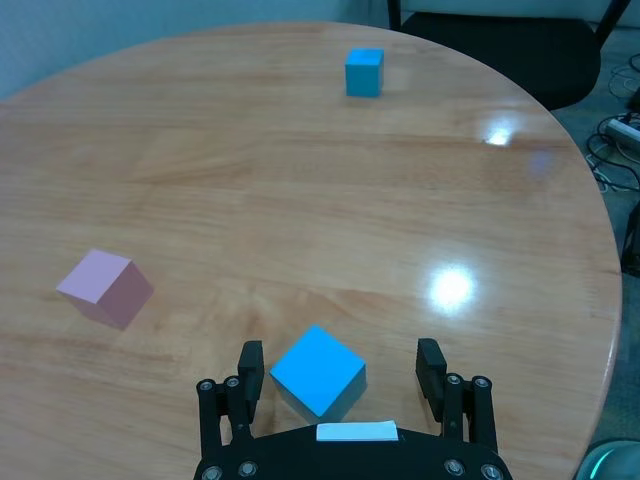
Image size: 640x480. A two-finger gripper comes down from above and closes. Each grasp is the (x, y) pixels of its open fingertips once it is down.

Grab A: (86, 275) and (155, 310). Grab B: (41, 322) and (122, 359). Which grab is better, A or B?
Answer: A

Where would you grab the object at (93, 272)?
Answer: [[46, 308], [184, 281]]

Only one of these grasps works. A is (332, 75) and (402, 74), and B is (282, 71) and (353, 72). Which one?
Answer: A

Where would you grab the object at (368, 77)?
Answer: [[337, 81], [394, 82]]

